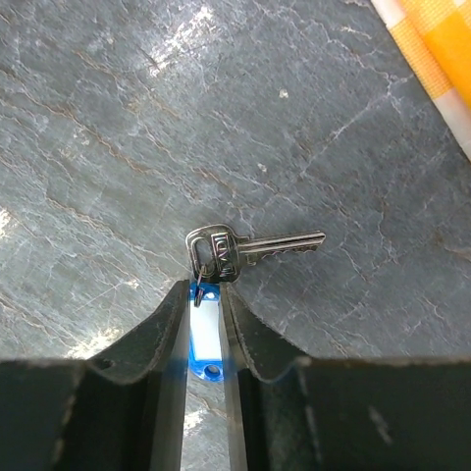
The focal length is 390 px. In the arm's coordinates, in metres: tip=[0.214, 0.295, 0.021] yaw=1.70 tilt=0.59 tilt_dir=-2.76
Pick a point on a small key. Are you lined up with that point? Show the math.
Small key: at (234, 250)
Spot straight below the gripper: (205, 285)
Offset right in the picture ≈ 0.011 m
Offset up in the picture ≈ 0.014 m
Picture right, in the arm's axes = (cos(yaw), sin(yaw)) = (cos(1.70), sin(1.70)) = (-0.129, 0.992)
Picture up, in the arm's axes = (-sin(yaw), cos(yaw)) = (-0.992, -0.129)
Move = offset right · picture right + offset up · picture up = 0.011 · (-0.129, 0.992) + 0.014 · (-0.992, -0.129) = (-0.015, 0.009) m
Goal = tip + move = (0.214, 0.295) + (-0.015, 0.009) = (0.199, 0.304) m
Length of the move = √((-0.015)² + 0.009²) = 0.017 m
Lined up (within 0.02 m)? 0.017 < 0.02, so yes
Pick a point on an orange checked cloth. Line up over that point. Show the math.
Orange checked cloth: at (462, 46)
Spot straight below the gripper: (205, 285)
Offset right in the picture ≈ 0.076 m
Offset up in the picture ≈ 0.083 m
Picture right, in the arm's axes = (cos(yaw), sin(yaw)) = (cos(1.70), sin(1.70)) = (-0.129, 0.992)
Picture up, in the arm's axes = (-sin(yaw), cos(yaw)) = (-0.992, -0.129)
Move = offset right · picture right + offset up · picture up = 0.076 · (-0.129, 0.992) + 0.083 · (-0.992, -0.129) = (-0.092, 0.065) m
Goal = tip + move = (0.214, 0.295) + (-0.092, 0.065) = (0.122, 0.360) m
Length of the move = √((-0.092)² + 0.065²) = 0.113 m
Lined up to begin with (within 0.02 m)? 0.113 ≥ 0.02, so no
